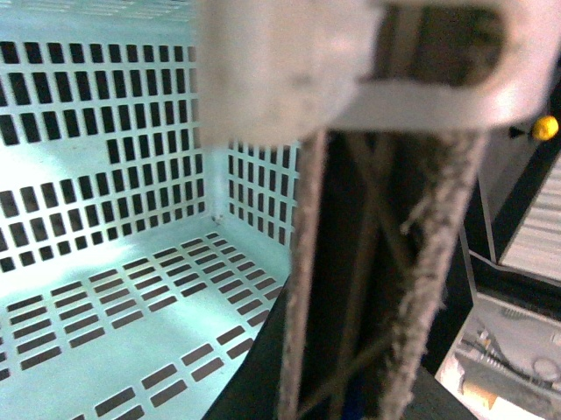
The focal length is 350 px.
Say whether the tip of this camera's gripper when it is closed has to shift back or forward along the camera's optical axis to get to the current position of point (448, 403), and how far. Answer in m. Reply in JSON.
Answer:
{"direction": "back", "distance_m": 0.044}

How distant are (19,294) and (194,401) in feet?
0.584

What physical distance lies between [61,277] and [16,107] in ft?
0.466

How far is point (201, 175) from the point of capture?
0.350 metres

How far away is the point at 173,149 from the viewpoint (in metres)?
0.325

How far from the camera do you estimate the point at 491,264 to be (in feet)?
2.903

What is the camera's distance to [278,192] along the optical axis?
306mm

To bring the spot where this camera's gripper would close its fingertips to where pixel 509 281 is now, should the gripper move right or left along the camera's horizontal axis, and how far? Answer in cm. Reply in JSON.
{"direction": "right", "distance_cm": 56.2}

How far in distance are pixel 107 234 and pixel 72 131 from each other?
0.310 ft

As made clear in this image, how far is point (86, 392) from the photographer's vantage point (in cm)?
22.6

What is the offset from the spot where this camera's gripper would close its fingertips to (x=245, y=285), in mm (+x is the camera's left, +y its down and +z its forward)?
(38, 39, 195)

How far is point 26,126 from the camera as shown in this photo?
24.8cm

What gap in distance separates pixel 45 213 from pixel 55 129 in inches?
2.63

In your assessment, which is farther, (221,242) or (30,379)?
(221,242)

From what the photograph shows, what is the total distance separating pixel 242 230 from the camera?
1.137ft

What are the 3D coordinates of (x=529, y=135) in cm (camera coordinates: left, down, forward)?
(-82.5, -26.2, 114.6)

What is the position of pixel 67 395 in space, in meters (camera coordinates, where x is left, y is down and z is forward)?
(0.138, 0.118, 0.224)

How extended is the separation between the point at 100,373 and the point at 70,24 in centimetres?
23.9

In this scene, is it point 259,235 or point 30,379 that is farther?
point 259,235

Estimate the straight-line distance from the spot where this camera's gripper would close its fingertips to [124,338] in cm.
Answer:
21.3

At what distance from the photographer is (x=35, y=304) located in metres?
0.281

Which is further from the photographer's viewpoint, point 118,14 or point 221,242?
point 221,242

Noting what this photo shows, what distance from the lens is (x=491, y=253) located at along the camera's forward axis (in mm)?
902

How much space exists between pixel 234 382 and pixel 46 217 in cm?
28.1

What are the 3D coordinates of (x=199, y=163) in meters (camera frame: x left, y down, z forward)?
(0.079, -0.050, 0.346)
